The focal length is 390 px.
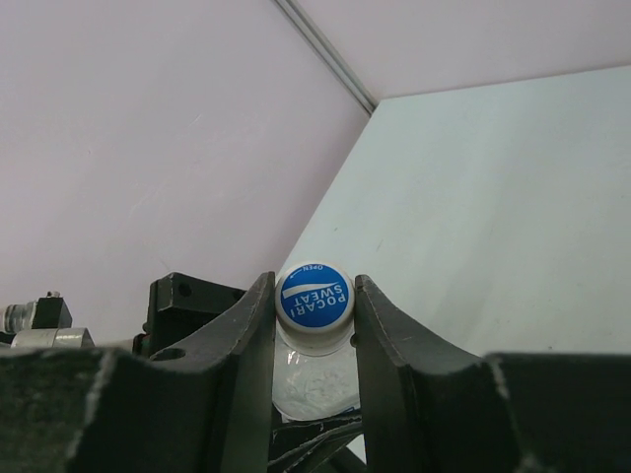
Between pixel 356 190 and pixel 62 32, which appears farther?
pixel 356 190

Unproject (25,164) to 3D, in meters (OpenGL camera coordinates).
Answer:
(-0.494, 0.126, -0.639)

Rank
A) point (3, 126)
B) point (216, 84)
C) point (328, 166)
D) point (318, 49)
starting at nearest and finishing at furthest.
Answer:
point (3, 126), point (216, 84), point (318, 49), point (328, 166)

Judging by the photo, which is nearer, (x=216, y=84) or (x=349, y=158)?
(x=216, y=84)

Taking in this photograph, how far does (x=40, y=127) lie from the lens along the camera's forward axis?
25.31 inches

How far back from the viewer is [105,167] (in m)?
0.709

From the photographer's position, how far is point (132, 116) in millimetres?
721

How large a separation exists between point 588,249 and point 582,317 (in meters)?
0.091

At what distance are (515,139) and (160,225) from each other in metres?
0.687

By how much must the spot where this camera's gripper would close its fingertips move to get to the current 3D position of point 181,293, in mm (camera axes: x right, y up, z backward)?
(-73, -12, -58)

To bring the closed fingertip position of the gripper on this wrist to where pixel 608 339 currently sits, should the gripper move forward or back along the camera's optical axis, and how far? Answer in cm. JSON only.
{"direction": "forward", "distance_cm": 27.3}

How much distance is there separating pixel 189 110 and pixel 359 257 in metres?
0.453

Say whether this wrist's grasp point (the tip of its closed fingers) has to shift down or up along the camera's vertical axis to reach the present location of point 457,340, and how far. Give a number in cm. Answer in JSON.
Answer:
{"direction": "down", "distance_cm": 12.5}

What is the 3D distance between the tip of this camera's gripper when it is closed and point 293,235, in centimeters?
83.3

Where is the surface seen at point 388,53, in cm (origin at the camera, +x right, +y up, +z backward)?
(15.0, 40.3, -83.3)

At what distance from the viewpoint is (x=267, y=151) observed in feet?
2.943

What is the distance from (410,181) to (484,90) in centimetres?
23.4

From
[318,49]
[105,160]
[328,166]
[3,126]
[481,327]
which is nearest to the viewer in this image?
[481,327]

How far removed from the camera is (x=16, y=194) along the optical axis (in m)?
0.638

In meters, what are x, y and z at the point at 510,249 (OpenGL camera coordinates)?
(0.275, -0.015, -0.555)

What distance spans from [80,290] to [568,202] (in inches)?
32.85

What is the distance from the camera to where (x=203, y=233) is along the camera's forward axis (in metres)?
0.843

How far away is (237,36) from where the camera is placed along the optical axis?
80.7 cm

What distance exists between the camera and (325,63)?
37.16 inches

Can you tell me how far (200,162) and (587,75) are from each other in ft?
2.356

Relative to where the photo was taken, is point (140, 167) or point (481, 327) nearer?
point (481, 327)

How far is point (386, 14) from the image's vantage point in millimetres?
741
